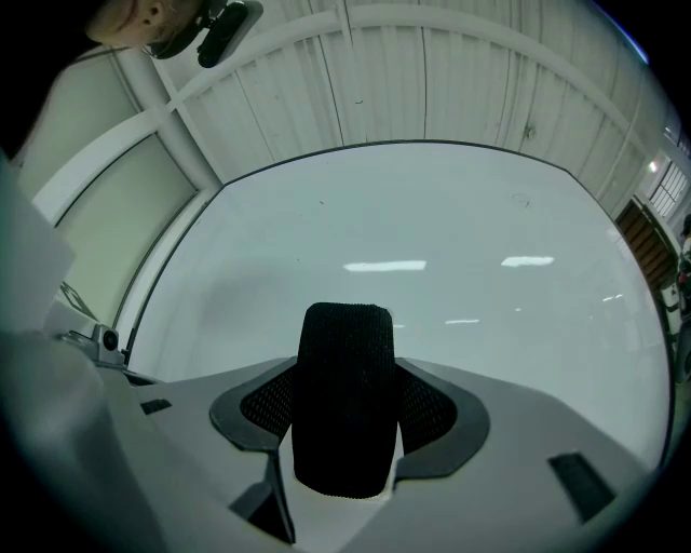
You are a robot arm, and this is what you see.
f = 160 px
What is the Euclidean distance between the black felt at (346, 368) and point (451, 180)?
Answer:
28.5 cm
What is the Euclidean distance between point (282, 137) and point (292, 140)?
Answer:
10.0 cm
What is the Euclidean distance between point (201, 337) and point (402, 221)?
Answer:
28.2 cm
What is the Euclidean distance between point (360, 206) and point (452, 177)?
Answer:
16.5 cm
